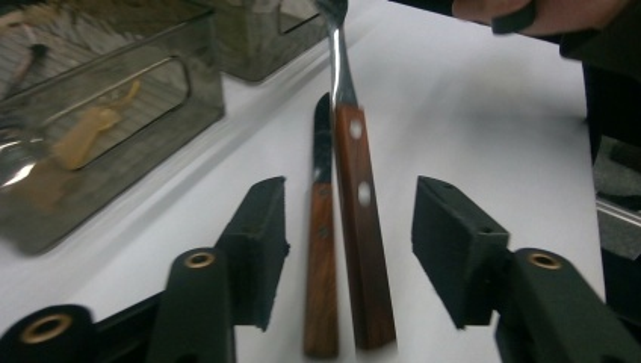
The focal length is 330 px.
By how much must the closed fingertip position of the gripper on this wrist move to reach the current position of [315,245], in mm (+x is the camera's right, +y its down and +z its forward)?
(-13, 27, 57)

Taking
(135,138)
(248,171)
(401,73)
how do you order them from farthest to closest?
(401,73) > (248,171) > (135,138)

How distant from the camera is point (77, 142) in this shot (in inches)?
7.80

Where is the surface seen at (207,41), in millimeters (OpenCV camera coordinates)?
(-68, -85, 200)

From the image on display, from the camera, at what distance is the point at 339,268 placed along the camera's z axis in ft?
0.566

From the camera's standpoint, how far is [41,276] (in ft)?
0.509

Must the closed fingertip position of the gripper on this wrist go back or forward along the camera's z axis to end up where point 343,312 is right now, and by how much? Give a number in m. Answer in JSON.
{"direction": "forward", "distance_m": 0.045}

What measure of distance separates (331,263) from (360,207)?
0.229ft

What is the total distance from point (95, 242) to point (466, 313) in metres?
0.177

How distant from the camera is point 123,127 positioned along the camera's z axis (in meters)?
0.223

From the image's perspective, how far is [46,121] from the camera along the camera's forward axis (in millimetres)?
137

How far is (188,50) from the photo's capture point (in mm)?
189

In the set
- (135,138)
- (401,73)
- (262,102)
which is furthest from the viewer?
(401,73)

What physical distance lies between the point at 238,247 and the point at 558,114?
341 millimetres

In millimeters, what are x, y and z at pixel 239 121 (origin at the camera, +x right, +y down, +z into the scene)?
(-60, -44, 246)

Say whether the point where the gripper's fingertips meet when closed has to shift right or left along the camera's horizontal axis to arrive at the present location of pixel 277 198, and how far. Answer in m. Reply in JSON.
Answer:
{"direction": "left", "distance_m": 0.022}

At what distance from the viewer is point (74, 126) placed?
202mm

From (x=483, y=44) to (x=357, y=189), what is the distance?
1.247 ft

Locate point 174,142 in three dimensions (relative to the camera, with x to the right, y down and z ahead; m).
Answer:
(-0.093, -0.024, 0.211)

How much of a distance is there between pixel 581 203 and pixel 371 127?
15.5 centimetres

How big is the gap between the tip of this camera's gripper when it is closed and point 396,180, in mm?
116

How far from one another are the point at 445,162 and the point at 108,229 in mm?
219

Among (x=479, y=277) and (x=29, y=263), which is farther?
(x=29, y=263)

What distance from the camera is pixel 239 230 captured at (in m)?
0.071

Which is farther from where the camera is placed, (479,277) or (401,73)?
(401,73)

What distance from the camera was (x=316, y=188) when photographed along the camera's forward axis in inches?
7.72

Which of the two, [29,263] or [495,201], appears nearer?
[29,263]
